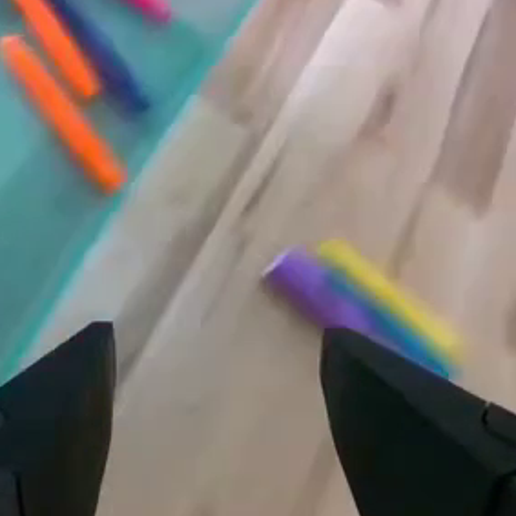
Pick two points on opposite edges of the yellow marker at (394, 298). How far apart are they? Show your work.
Physical size ≈ 8.8 cm
Endpoints: (322, 242), (458, 348)
Size in pixels = √((458 - 322)² + (348 - 242)²) = 172 px
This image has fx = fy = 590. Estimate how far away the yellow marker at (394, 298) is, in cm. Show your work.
Distance from the camera = focal length × physical size / size in pixels = 590 × 8.8 / 172 = 30.2 cm
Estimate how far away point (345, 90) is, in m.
0.33
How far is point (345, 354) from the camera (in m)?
0.10
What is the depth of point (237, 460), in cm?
24.5
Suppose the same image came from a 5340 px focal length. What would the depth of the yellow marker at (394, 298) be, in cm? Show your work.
Distance from the camera = focal length × physical size / size in pixels = 5340 × 8.8 / 172 = 273.2 cm
